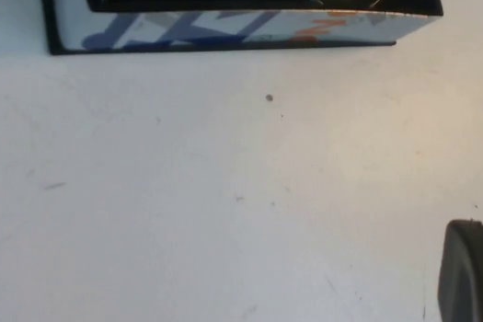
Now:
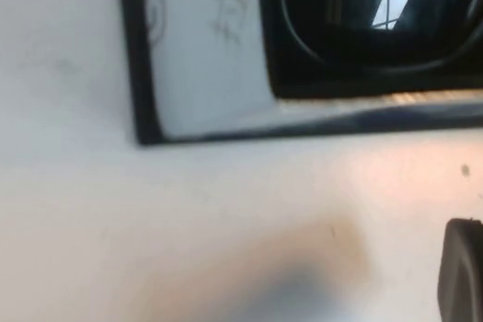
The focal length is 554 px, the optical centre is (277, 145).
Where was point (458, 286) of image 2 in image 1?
on the gripper
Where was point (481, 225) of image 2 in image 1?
on the gripper
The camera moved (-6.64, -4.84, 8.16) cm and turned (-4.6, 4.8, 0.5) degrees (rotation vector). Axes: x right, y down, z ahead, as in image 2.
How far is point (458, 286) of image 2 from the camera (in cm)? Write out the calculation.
Match in image 1: it moves with the camera, so can't triangulate
Estimated depth ≈ 10.1 cm
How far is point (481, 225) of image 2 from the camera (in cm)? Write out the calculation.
Match in image 1: it moves with the camera, so can't triangulate
Estimated depth ≈ 10.8 cm
